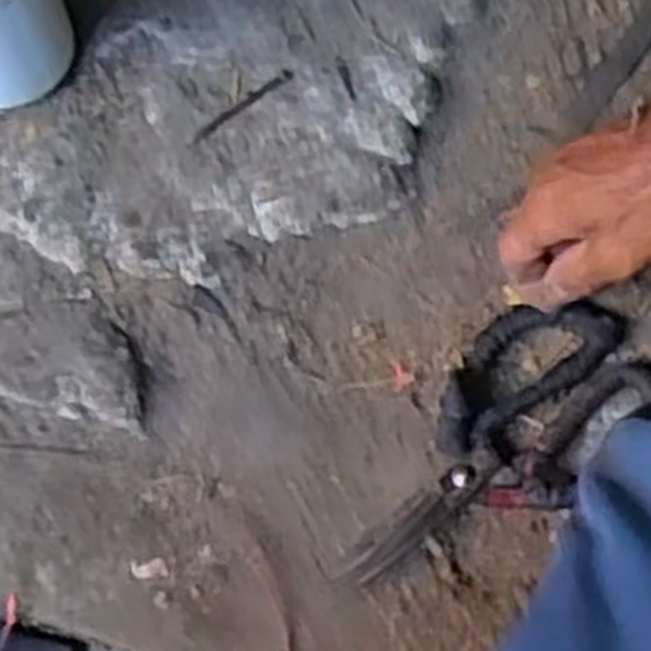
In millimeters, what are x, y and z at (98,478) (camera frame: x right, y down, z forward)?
(-118, 79, 631)

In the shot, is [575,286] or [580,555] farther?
[575,286]

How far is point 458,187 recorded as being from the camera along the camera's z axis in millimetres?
669

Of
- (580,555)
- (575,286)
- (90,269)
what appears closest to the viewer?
(580,555)

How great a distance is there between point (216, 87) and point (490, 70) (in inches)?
6.27

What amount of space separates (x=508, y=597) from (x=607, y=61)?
1.030 feet

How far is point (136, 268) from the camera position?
647 mm

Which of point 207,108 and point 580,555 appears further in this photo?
point 207,108

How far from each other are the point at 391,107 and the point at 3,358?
0.820 ft

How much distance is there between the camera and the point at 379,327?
0.654m

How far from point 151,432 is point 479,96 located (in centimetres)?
26.6

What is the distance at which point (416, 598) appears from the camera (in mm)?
616

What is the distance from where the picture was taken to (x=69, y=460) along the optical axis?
62.9 cm

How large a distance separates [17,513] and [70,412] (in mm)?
60

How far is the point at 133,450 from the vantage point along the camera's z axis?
631 mm

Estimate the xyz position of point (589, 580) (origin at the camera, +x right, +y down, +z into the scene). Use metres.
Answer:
(0.060, 0.058, 0.268)

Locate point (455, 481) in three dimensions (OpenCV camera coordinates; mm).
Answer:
(67, 80, 615)

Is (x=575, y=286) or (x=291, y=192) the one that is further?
(x=291, y=192)

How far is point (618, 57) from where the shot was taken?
2.263 ft

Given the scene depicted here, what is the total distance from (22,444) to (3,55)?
0.200 meters

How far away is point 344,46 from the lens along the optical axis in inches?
26.86

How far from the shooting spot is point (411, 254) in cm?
66.2

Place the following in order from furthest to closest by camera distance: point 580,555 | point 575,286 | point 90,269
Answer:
1. point 90,269
2. point 575,286
3. point 580,555
